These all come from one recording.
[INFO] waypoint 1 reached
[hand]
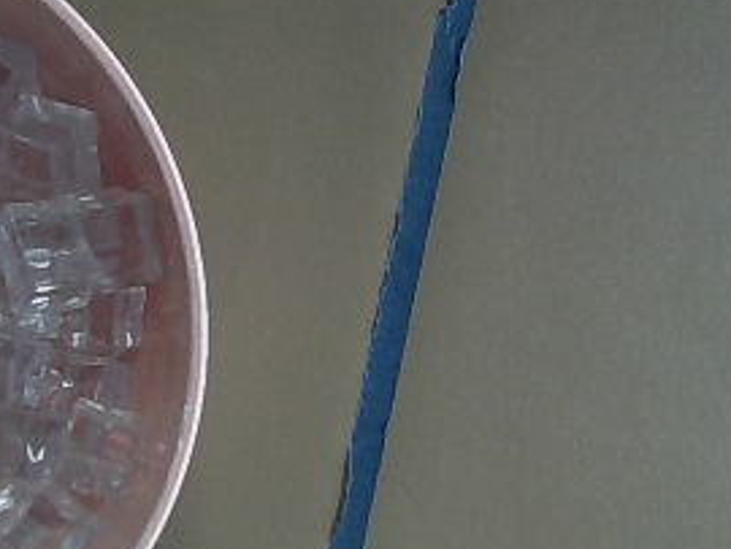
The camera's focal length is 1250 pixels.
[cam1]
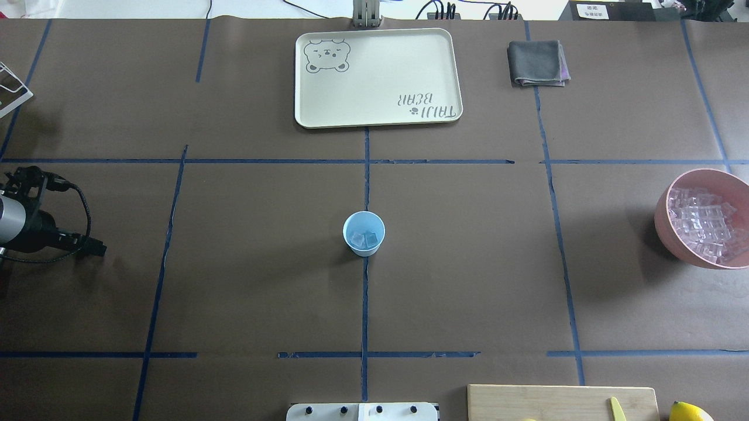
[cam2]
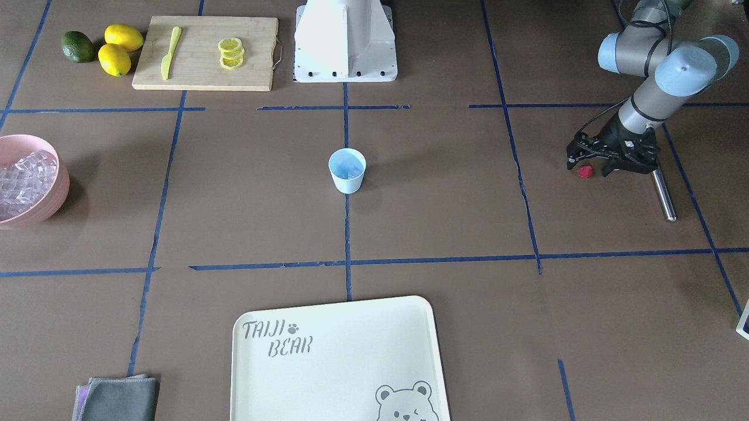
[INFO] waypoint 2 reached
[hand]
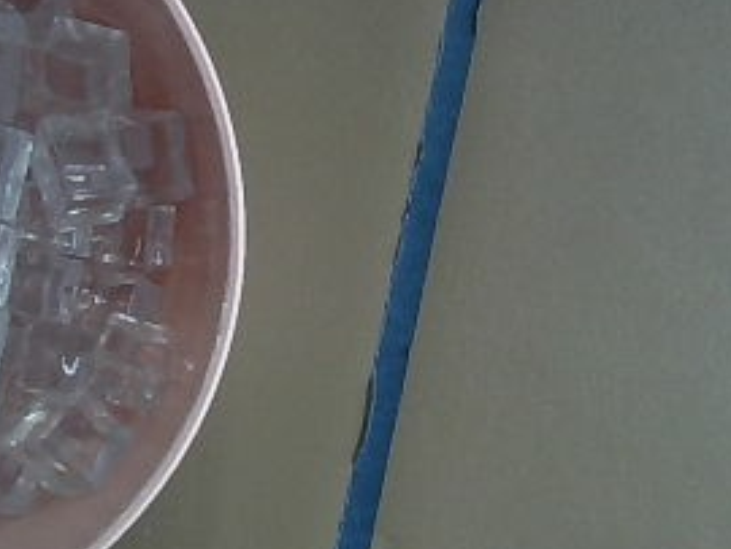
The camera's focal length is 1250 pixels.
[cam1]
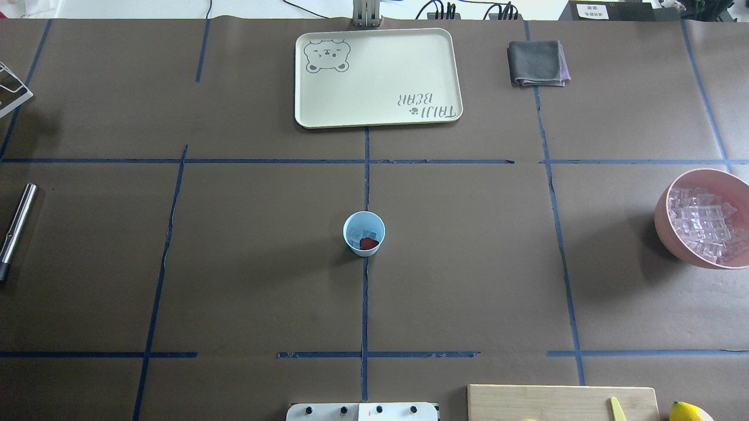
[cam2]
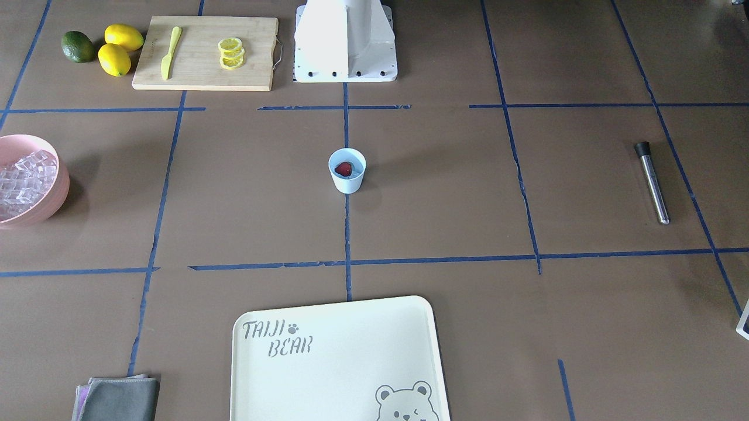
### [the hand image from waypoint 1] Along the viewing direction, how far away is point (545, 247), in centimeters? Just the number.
37.4

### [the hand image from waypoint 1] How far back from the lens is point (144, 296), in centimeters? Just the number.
31.8

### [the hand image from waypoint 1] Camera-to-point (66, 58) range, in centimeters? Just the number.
30.3

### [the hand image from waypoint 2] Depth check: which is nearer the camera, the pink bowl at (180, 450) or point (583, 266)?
pink bowl at (180, 450)

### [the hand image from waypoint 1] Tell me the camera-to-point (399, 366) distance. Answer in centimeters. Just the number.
37.3

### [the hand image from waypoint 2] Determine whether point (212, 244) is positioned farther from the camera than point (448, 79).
no

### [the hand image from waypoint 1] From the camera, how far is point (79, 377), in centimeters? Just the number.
32.6

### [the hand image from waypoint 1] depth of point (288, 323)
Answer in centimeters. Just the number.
37.2

